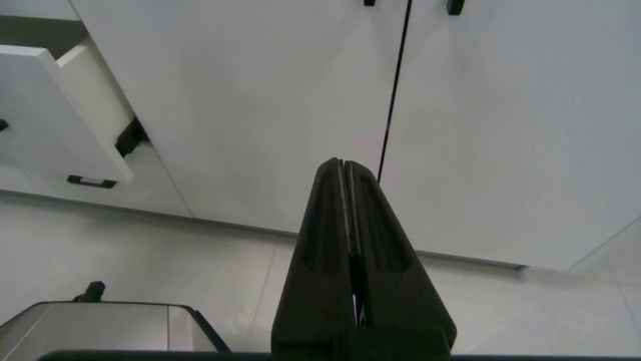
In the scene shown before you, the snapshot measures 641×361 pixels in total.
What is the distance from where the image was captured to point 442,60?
0.384m

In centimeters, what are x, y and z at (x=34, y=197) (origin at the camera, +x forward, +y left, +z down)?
(92.9, 81.3, 4.6)

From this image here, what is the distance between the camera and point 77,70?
453 millimetres

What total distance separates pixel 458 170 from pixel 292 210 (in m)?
0.328

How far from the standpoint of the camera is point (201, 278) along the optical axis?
0.772 meters

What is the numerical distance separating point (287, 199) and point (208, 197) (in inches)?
6.71

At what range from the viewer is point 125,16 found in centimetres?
39.4

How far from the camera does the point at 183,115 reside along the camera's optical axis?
0.511m

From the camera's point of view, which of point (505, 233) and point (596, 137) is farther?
point (505, 233)

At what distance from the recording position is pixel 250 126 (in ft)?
1.676

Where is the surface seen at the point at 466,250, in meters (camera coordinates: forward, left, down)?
(0.708, -0.325, 0.151)

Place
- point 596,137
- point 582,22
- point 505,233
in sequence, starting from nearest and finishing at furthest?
1. point 582,22
2. point 596,137
3. point 505,233

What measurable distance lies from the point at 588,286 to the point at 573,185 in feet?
1.369

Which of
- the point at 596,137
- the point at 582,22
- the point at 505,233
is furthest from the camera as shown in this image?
the point at 505,233

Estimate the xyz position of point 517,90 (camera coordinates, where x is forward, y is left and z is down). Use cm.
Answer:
(40.0, -24.8, -11.2)

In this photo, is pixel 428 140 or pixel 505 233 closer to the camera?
pixel 428 140

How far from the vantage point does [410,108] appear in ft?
1.460

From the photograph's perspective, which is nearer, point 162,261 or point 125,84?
point 125,84

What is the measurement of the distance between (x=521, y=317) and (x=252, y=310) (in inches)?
23.50

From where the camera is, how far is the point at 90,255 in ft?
2.672

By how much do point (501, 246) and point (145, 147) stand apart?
730mm

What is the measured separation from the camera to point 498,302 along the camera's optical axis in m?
0.735

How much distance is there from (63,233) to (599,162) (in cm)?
116.3
